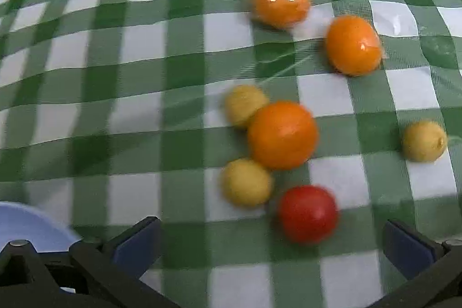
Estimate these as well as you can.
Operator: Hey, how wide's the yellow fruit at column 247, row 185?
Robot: 2.8 cm
